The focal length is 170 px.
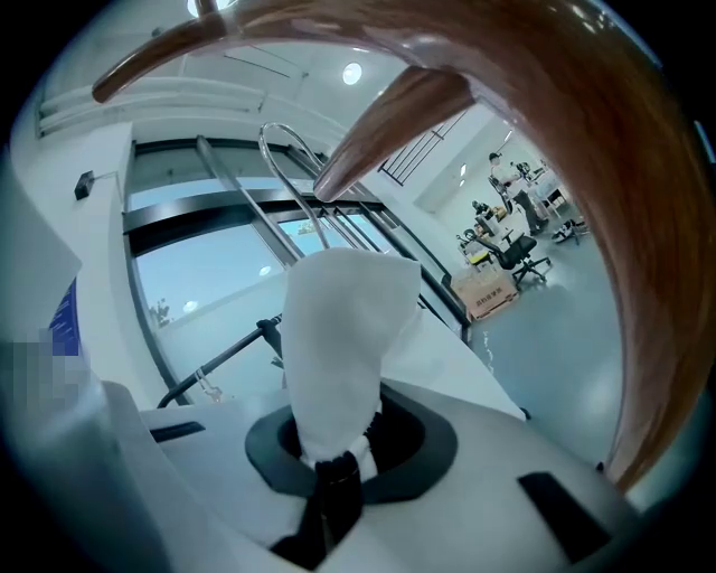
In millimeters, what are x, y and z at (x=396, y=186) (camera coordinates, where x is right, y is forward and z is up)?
(928, 3682, 2527)

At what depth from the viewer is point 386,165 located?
3575mm

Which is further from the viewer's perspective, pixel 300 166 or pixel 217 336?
pixel 300 166

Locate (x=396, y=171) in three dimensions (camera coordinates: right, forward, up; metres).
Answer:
(0.923, 3.549, 2.865)

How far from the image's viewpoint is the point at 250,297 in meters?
0.868

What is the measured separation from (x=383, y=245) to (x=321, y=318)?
83.63 inches

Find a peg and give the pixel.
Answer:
(392, 124)

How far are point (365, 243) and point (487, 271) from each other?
1.820 metres

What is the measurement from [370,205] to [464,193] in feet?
9.725

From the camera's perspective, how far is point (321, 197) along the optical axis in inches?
3.63

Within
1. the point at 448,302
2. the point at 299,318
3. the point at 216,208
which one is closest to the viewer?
the point at 299,318

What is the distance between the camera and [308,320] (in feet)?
0.225

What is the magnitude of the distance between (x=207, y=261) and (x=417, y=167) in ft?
14.046

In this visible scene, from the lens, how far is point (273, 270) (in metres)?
1.065

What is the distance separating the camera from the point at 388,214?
310.0 cm

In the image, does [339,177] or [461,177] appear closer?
[339,177]

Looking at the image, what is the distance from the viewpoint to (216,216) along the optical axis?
2.981 feet

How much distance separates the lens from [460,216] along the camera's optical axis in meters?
3.817
